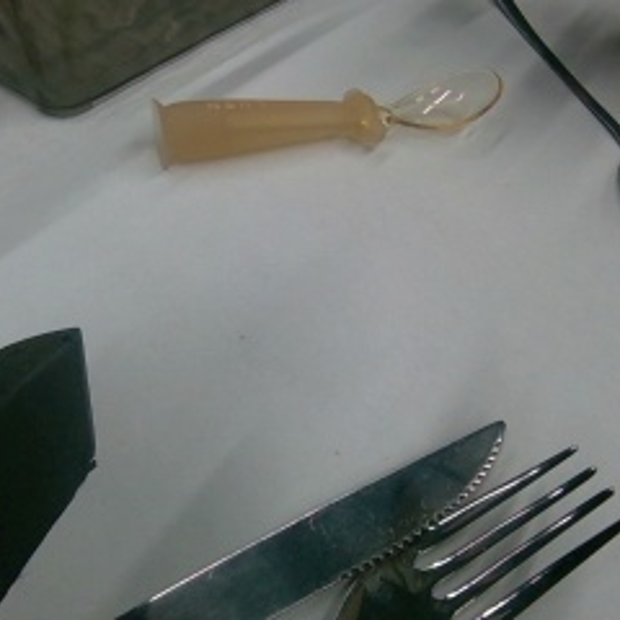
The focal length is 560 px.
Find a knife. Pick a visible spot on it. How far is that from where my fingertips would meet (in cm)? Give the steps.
Where the fingertips would meet: pixel (357, 347), depth ≈ 11.4 cm
Knife: pixel (326, 546), depth ≈ 11.9 cm
Forward = object depth − fingertip depth = 11.9 − 11.4 = 0.5 cm
Right of the fingertips ≈ -0.6 cm
Down from the fingertips ≈ 4.3 cm
Total distance = √(forward² + right² + down²) = √(0.5² + (-0.6)² + 4.3²) = 4.4 cm
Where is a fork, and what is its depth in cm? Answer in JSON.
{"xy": [404, 590], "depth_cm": 11.5}
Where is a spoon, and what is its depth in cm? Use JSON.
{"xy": [220, 127], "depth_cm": 18.4}
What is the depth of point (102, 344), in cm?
14.4
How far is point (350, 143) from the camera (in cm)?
20.5
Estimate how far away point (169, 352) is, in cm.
14.5
